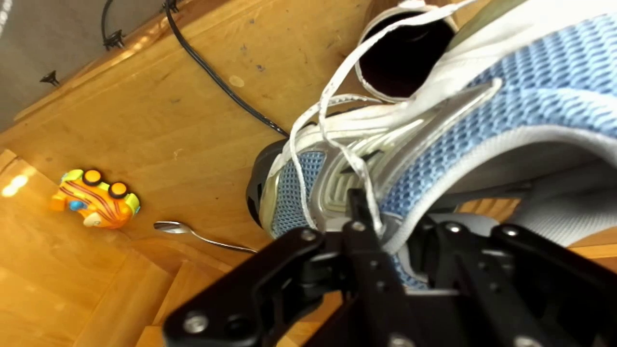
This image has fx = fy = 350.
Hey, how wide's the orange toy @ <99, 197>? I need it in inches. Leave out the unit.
3.1
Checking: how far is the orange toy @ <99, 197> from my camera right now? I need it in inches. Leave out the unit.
22.6
